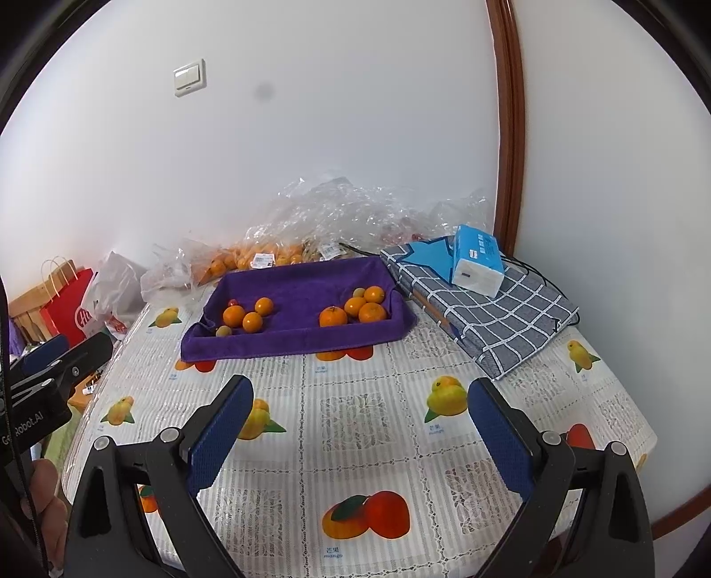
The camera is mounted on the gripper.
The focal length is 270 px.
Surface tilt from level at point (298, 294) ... 1 deg
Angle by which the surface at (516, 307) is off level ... 12 deg
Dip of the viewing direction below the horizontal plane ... 33 deg
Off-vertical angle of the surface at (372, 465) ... 90 deg
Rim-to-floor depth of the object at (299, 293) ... 3.1 cm
